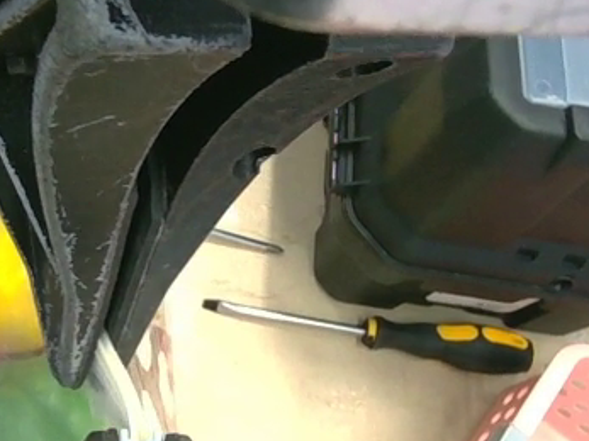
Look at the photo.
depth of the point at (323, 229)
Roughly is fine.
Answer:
458 millimeters
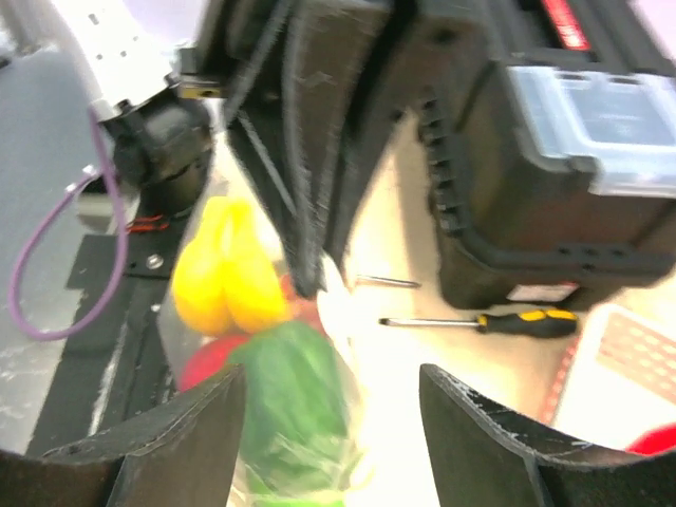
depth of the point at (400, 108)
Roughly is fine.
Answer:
152 millimeters
